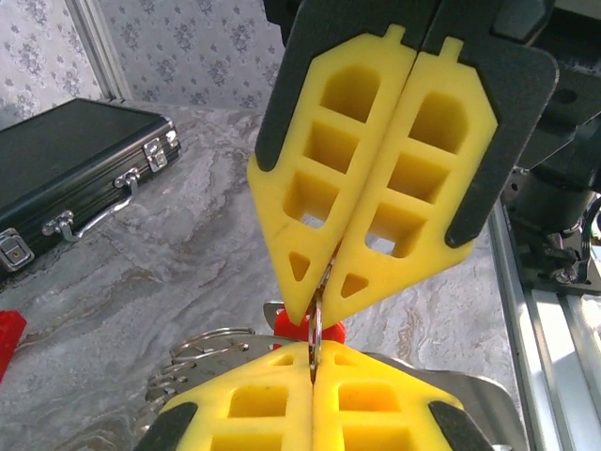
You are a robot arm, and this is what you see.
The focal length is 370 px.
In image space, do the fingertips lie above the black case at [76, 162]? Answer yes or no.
No
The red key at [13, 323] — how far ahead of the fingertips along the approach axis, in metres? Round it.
0.18
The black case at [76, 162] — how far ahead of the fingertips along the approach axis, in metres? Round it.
0.33
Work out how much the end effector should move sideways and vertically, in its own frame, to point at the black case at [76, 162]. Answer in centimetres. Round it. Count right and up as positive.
-27, -4
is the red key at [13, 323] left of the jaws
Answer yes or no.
Yes
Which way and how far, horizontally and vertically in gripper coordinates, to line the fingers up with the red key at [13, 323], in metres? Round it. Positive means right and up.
-0.26, -0.14
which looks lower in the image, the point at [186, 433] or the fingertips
The point at [186, 433]
